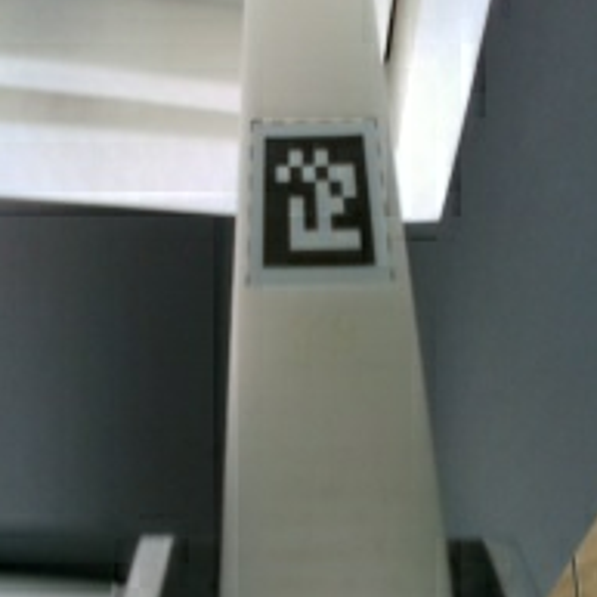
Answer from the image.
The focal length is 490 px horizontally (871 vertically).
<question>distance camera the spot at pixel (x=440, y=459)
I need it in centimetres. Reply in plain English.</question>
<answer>Seen from the camera, the spot at pixel (x=440, y=459) lies at a depth of 31.9 cm.</answer>
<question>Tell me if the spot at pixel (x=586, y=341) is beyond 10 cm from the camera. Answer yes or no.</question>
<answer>Yes</answer>
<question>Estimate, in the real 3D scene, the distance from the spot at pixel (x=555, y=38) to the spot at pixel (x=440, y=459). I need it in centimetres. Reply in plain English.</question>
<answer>Measured point to point, the spot at pixel (x=555, y=38) and the spot at pixel (x=440, y=459) are 17.4 cm apart.</answer>
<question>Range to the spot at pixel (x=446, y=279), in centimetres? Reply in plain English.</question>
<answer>The distance from the camera to the spot at pixel (x=446, y=279) is 24.5 cm.</answer>
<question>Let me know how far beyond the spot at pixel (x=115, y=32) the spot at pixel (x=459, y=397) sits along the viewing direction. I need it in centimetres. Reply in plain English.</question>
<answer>The difference in camera distance, the spot at pixel (x=459, y=397) minus the spot at pixel (x=115, y=32), is 12.4 cm.</answer>
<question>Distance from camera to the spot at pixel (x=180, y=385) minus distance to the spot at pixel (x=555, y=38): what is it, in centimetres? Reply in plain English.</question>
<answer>The spot at pixel (x=180, y=385) is more remote from the camera than the spot at pixel (x=555, y=38) by 9.9 cm.</answer>
